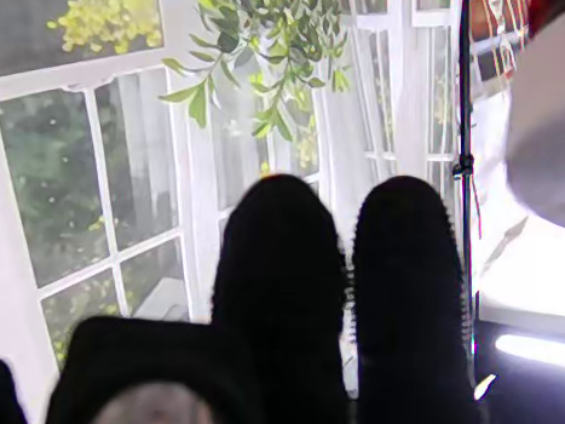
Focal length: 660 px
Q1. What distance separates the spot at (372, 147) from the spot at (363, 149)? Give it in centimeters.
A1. They're about 3.0 cm apart.

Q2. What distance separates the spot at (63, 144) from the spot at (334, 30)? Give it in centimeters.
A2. They're about 49.2 cm apart.

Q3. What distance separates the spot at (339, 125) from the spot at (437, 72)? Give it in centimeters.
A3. They're about 37.0 cm apart.

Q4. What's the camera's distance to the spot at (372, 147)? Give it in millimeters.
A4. I'd say 1091 mm.

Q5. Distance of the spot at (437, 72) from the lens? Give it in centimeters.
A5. Maybe 127.4 cm.

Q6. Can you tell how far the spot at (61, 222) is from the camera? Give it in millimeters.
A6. 575 mm from the camera.

